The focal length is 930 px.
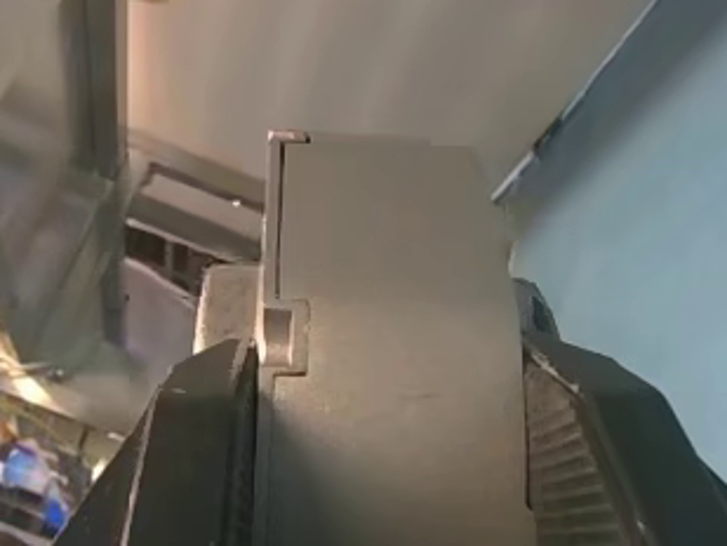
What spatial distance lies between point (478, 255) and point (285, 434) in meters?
0.028

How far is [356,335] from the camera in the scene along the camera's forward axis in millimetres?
91

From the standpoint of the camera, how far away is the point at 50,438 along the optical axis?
1082mm

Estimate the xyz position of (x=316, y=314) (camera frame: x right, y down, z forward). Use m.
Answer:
(-0.005, 0.004, 0.092)

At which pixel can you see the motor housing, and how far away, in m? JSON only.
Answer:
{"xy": [389, 474], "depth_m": 0.086}

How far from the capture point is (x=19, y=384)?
0.966m

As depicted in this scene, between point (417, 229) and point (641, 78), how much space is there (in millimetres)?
593

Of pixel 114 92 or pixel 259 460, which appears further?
pixel 114 92

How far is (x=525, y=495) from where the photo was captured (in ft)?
0.285

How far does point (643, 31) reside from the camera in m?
0.688

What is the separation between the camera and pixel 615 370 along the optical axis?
0.287 feet

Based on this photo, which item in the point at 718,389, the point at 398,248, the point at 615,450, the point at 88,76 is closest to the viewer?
the point at 615,450

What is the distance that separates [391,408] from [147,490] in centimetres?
2.6

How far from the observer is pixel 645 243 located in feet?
1.735

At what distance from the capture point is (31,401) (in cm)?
99.3

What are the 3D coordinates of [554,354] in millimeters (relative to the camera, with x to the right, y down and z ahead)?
(18, 8, 90)

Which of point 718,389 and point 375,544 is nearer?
point 375,544

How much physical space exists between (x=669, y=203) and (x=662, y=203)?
0.012 metres
